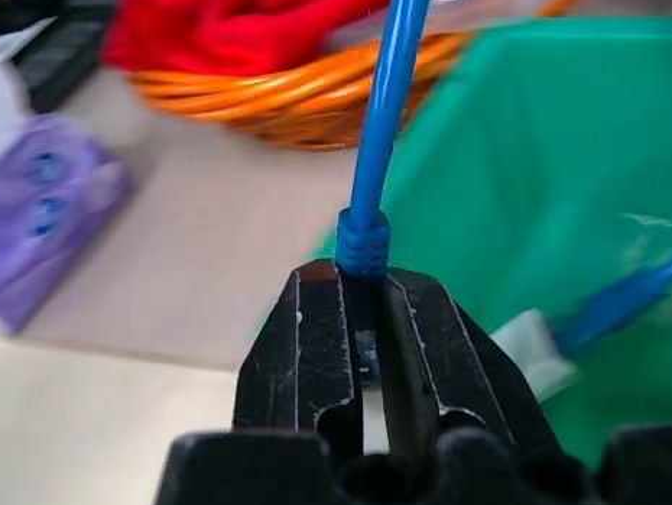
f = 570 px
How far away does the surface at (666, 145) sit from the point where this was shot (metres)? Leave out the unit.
0.181
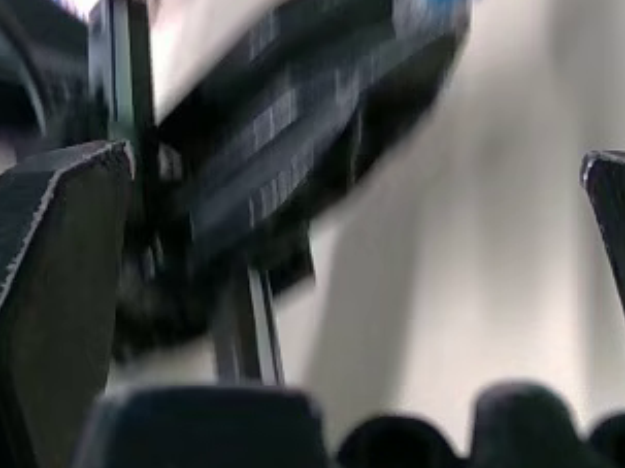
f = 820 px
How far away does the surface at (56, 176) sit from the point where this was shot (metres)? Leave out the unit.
0.077
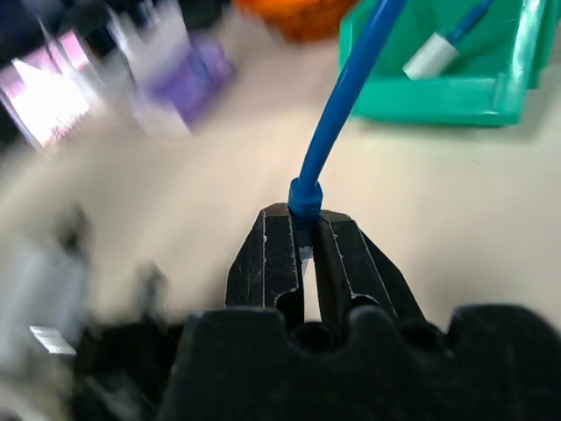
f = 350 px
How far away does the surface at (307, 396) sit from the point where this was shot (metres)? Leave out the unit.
0.049
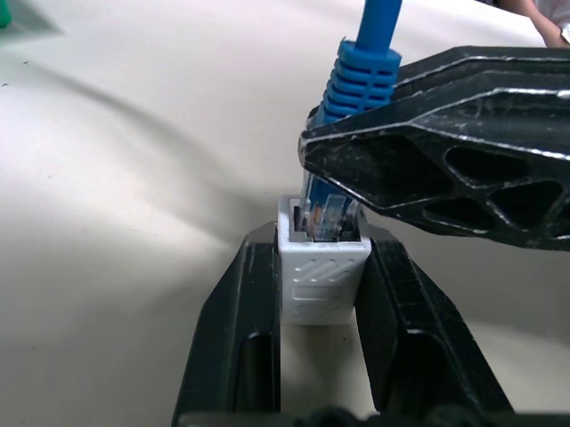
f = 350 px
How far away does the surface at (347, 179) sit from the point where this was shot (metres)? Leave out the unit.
0.065
